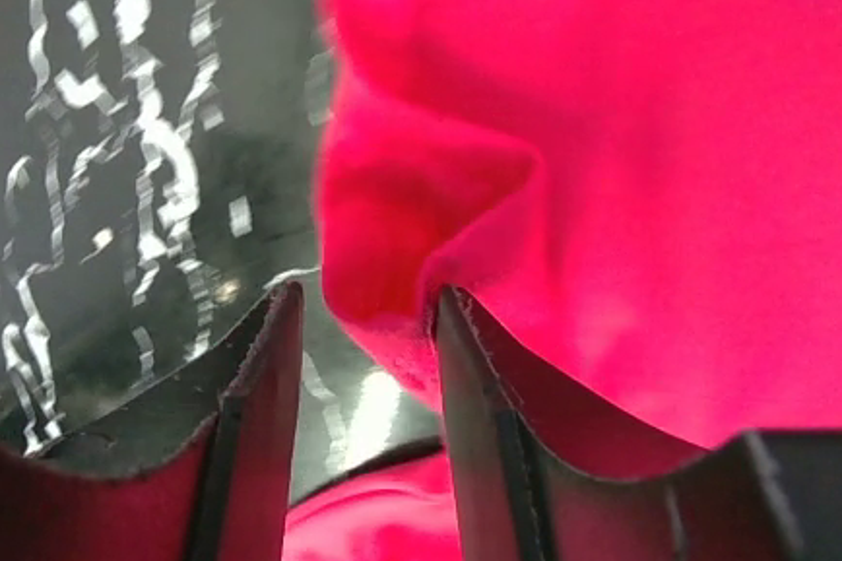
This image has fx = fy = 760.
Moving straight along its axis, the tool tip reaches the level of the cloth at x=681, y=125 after 0.7 inches.
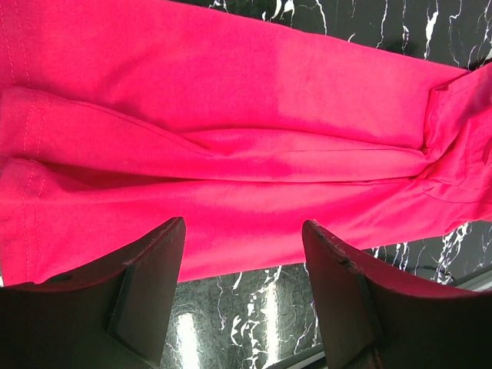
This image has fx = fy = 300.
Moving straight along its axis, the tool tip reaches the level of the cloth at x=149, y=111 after 3.5 inches.
